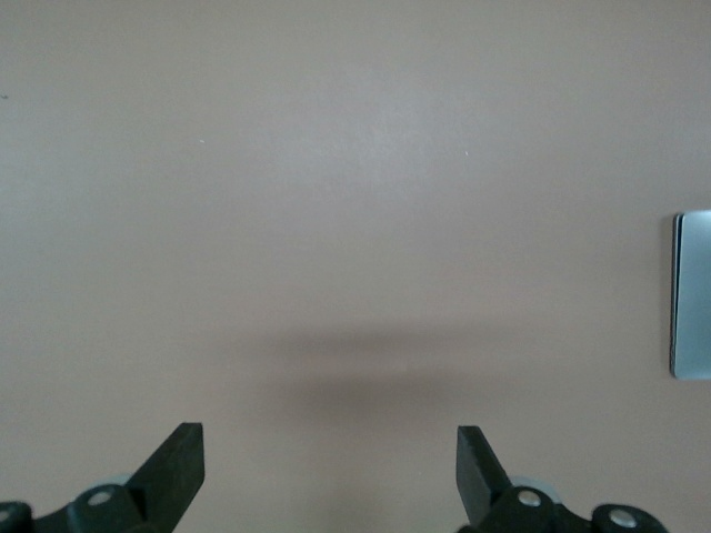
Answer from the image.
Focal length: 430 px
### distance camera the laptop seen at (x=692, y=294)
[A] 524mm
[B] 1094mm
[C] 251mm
[A] 524mm

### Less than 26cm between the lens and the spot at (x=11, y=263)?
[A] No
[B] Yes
[A] No

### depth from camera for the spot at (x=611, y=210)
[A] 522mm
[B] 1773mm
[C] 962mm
[A] 522mm

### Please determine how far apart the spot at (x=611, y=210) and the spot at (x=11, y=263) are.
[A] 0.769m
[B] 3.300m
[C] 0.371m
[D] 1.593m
[A] 0.769m

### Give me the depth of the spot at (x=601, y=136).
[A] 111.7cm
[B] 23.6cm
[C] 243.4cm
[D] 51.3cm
[D] 51.3cm

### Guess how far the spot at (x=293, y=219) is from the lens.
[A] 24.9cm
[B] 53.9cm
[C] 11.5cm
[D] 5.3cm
[B] 53.9cm

